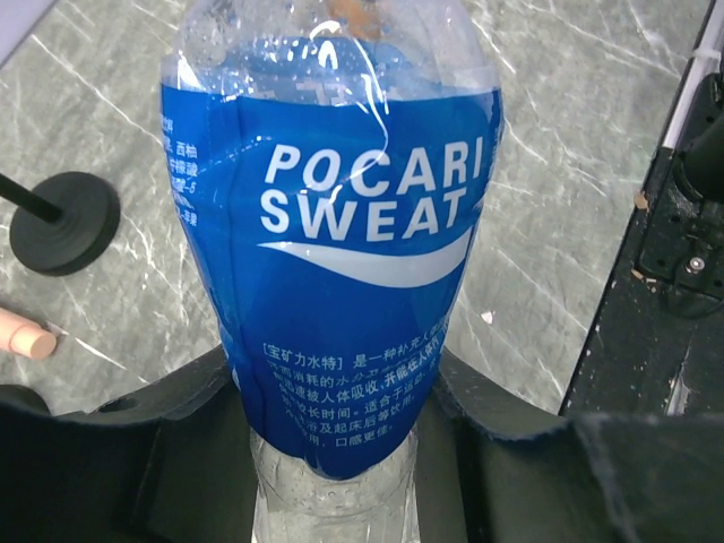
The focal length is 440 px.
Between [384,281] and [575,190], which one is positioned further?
[575,190]

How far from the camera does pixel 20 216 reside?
1.410 ft

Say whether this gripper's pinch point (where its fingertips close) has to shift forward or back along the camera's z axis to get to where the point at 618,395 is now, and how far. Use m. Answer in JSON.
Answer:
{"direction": "forward", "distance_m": 0.168}

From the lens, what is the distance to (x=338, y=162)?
6.0 centimetres

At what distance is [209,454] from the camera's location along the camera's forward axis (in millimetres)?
86

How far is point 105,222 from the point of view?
421 mm

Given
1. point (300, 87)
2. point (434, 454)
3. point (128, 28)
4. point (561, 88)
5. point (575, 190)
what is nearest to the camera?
point (300, 87)

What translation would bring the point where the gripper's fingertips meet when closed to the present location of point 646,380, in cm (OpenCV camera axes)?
(21.3, 5.9, 16.8)

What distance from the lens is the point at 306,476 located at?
96 mm

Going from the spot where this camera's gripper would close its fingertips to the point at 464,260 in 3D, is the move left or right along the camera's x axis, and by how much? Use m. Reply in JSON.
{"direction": "right", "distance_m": 0.025}

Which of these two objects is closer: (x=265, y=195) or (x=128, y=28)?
(x=265, y=195)

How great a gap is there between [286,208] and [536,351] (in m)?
0.317

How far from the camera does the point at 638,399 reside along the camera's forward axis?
12.38 inches

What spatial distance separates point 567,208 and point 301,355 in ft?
1.165

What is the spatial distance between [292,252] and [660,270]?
360 millimetres

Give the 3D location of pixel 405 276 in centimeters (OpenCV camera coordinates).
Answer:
(0.7, 0.0, 6.9)

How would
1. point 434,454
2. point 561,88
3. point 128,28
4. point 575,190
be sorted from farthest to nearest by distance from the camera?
point 128,28, point 561,88, point 575,190, point 434,454

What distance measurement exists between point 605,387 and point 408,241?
1.047ft

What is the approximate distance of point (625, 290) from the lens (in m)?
0.341

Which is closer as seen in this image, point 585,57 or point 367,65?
point 367,65

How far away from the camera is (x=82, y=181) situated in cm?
43.8

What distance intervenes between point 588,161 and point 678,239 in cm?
9.5

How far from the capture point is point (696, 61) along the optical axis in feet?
1.302

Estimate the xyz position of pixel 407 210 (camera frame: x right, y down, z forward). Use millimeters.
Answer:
(7, -9, 64)

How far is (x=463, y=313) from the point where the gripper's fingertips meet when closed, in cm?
22.3

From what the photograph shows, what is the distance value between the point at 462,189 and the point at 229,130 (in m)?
0.035

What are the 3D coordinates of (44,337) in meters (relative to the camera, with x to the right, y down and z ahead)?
(-0.276, 0.055, 0.383)
